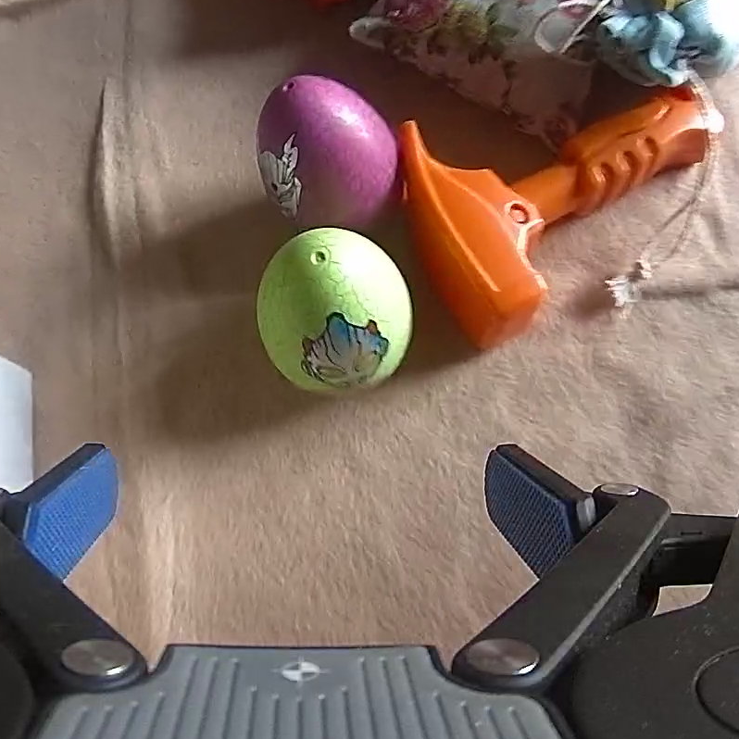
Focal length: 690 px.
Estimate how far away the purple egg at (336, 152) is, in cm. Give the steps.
Real span: about 4.7 cm
Edge pixels: (256, 152), (398, 152)
Span in the image = 398 - 256 = 142 px
Distance from the camera = focal length * real span / span in the image = 690 * 4.7 / 142 = 22.8 cm
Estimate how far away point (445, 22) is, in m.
0.251
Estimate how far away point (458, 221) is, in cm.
21.6
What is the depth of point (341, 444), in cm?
23.6
